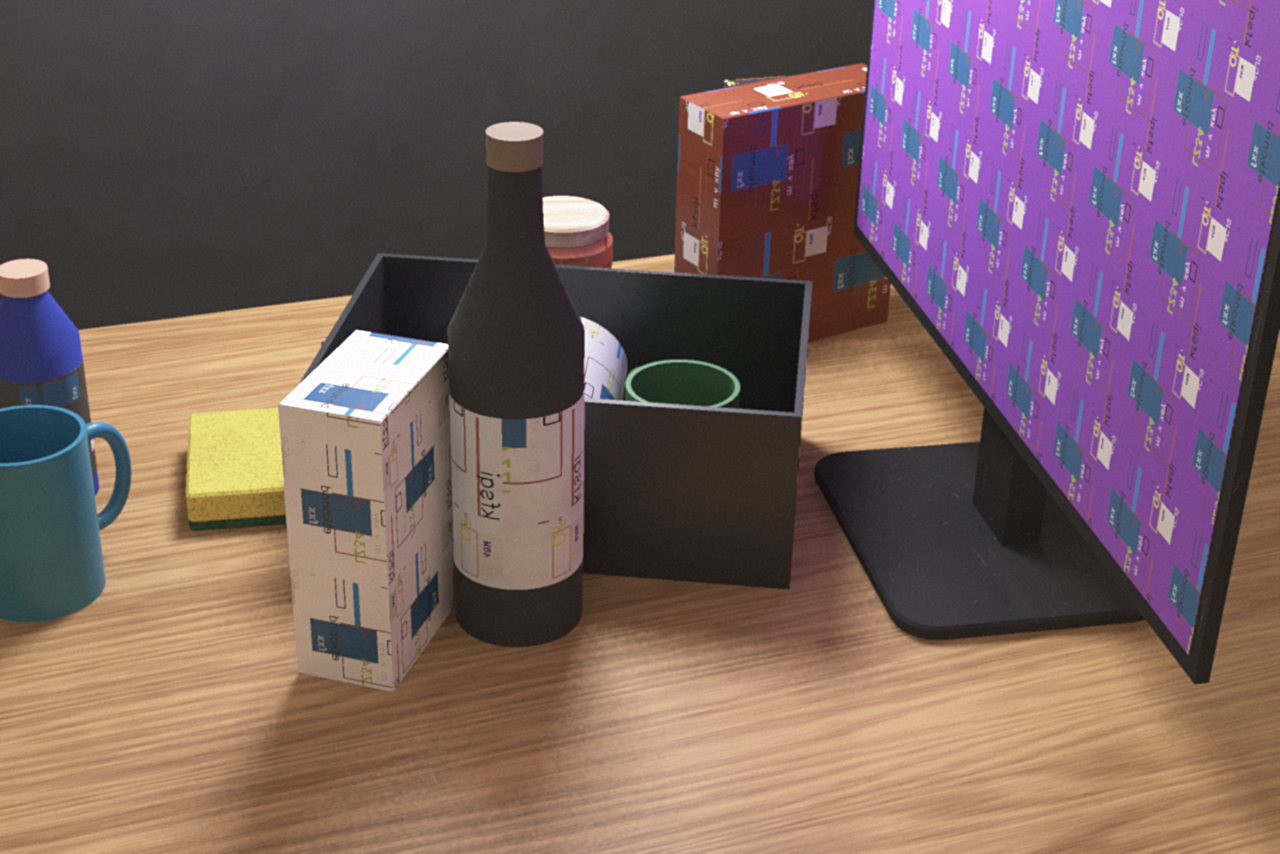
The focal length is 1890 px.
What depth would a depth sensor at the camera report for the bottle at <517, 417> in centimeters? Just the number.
102.8
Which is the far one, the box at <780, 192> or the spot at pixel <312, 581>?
box at <780, 192>
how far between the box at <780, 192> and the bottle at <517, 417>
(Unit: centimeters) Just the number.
43.7
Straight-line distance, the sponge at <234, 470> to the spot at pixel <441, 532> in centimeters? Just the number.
19.8
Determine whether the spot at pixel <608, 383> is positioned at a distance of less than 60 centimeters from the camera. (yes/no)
no
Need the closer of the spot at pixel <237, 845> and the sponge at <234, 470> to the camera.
spot at pixel <237, 845>
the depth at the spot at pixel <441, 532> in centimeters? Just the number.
109.2
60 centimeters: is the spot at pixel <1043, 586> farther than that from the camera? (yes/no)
yes
